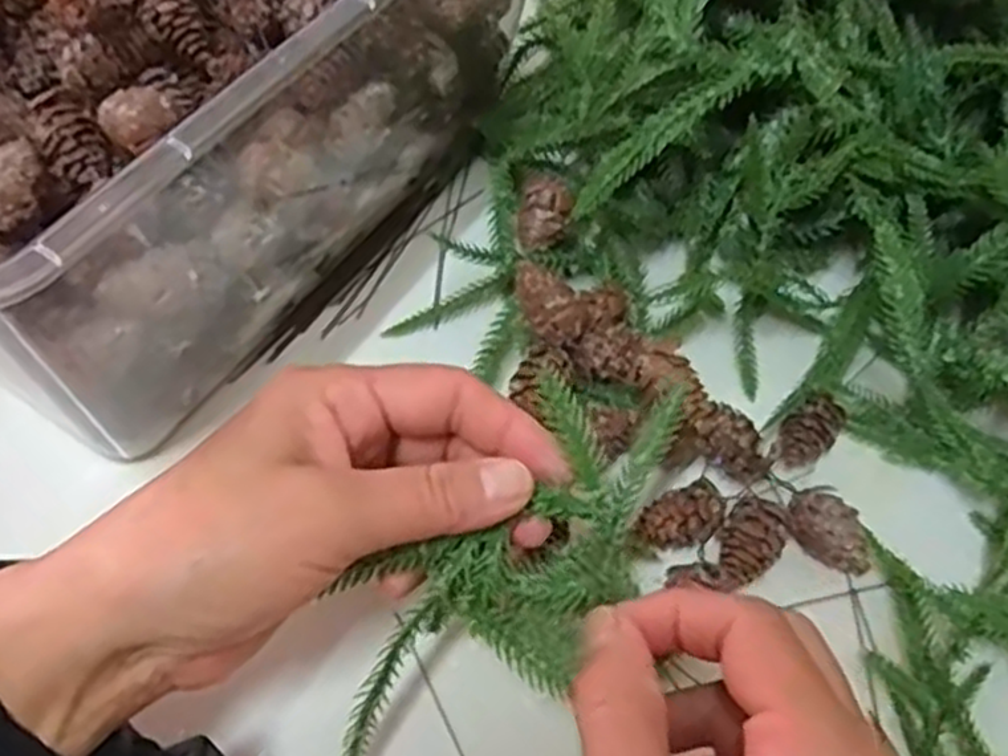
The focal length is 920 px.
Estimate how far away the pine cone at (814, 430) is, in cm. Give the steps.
Edge pixels: (777, 461), (841, 405)
Physical size: about 3.3 cm
Size in the image = sqrt((841 - 777)^2 + (461 - 405)^2) = 85 px
Distance from the camera = focal length * physical size / size in the image = 920 * 3.3 / 85 = 35.7 cm
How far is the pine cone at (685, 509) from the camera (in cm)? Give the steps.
Edge pixels: (634, 538), (726, 500)
Physical size: about 3.6 cm
Size in the image = sqrt((726 - 634)^2 + (538 - 500)^2) = 100 px
Distance from the camera = focal length * physical size / size in the image = 920 * 3.6 / 100 = 33.1 cm
